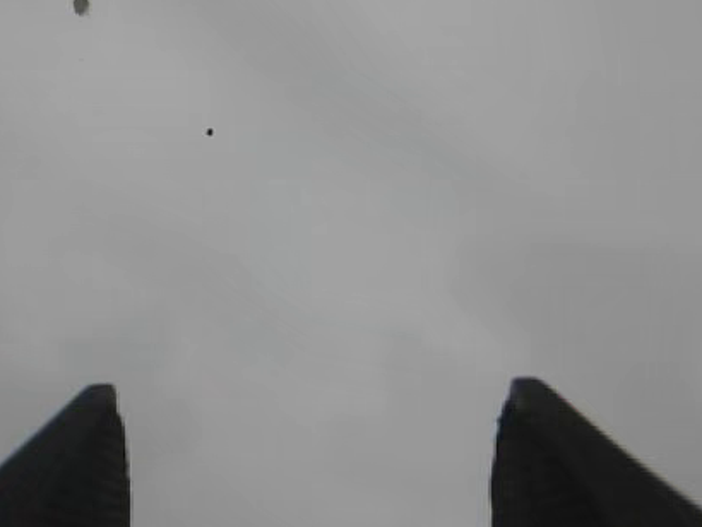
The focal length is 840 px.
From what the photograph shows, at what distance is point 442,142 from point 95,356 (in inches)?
5.70

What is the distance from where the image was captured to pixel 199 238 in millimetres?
293

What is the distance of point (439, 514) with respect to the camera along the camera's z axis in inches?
12.95

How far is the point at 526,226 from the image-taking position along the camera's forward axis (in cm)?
30.7

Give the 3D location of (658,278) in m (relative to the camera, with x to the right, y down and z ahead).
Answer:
(0.113, 0.005, 0.318)

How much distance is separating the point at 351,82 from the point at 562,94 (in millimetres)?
75

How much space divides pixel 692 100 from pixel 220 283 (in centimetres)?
18.0

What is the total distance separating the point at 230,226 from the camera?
0.962ft

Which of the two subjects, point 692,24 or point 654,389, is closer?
point 692,24

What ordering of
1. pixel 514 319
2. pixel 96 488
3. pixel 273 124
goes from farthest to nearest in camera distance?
pixel 514 319
pixel 273 124
pixel 96 488

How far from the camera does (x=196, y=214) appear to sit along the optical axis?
0.29 metres

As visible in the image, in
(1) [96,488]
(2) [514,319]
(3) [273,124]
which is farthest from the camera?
(2) [514,319]

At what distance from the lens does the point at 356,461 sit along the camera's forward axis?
1.049ft

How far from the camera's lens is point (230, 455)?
31.3 centimetres

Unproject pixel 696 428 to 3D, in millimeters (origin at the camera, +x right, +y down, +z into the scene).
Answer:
(132, 63, 334)

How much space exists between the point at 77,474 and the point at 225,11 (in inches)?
8.35

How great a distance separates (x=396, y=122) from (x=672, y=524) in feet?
0.73

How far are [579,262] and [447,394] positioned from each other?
6.9 centimetres

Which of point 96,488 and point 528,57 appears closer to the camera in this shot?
point 96,488

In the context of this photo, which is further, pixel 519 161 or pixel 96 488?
pixel 519 161

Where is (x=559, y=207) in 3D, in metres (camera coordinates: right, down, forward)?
(0.075, -0.020, 0.307)

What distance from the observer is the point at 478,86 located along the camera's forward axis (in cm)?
29.3

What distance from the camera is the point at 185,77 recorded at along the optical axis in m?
0.28
